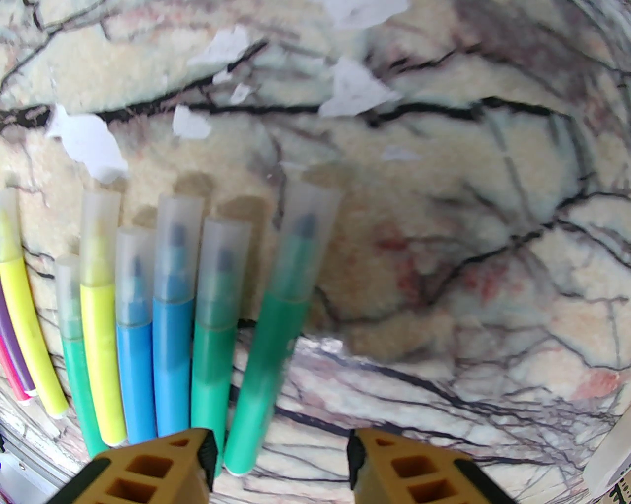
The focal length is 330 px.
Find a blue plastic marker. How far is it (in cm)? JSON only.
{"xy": [178, 212], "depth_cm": 10.1}
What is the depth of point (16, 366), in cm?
13.3
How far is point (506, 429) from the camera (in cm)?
12.2
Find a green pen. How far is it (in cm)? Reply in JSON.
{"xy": [227, 238], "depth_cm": 10.4}
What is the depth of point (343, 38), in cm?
8.9
